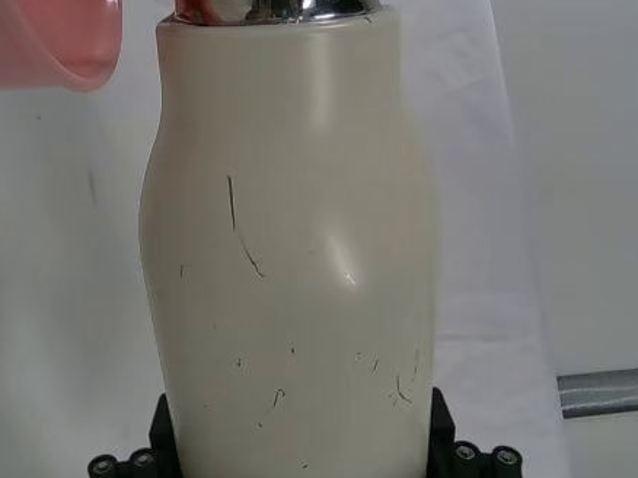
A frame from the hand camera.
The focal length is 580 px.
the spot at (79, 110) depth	11.6 inches
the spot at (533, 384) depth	19.8 inches
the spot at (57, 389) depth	9.5 inches
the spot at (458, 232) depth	20.2 inches
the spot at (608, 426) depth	26.3 inches
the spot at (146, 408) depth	13.4 inches
